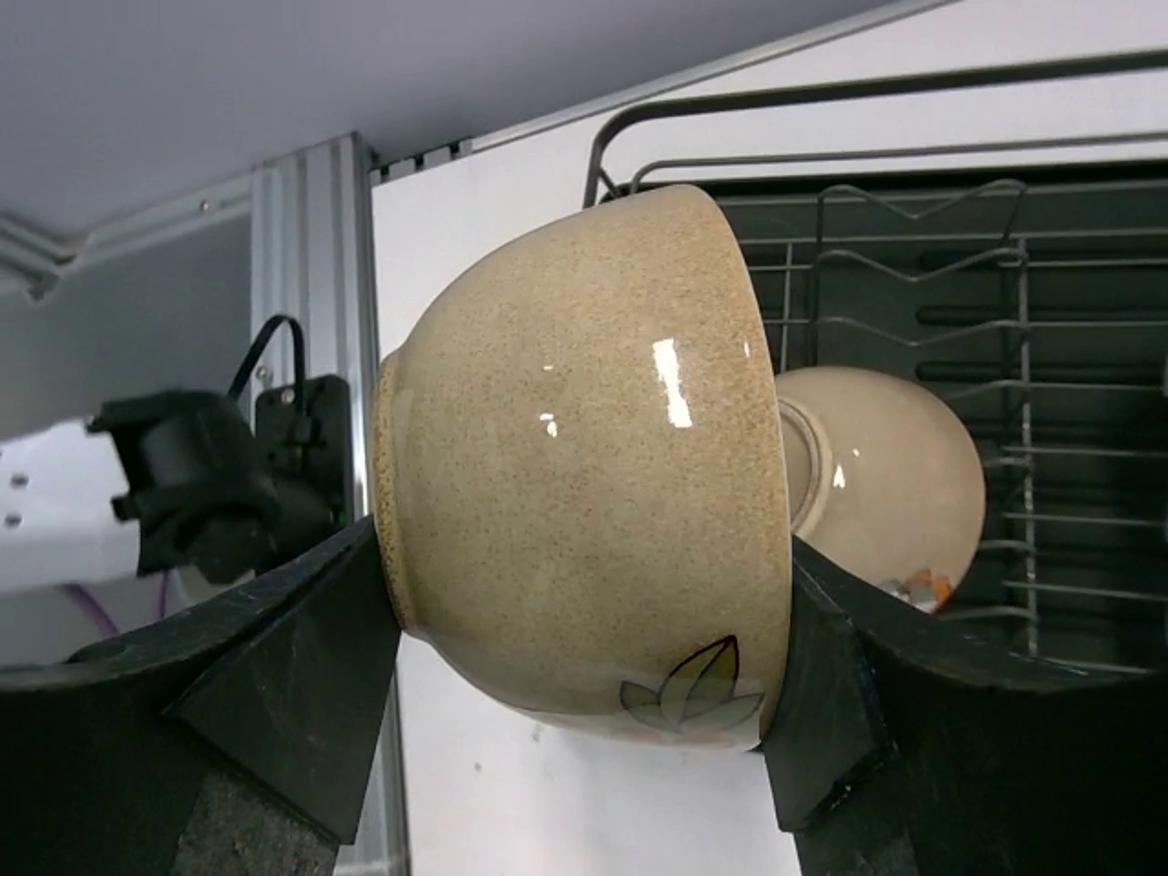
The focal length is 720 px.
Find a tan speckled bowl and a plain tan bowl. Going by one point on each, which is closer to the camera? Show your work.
Tan speckled bowl: pixel (581, 482), depth ≈ 10.2 cm
Plain tan bowl: pixel (886, 479), depth ≈ 24.7 cm
Depths: 10.2 < 24.7
Closer to the camera: tan speckled bowl
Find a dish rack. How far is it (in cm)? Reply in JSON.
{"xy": [1008, 291], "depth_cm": 36.3}
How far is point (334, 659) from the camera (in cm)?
10.1
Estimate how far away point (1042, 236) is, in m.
0.359
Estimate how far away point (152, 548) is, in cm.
33.6
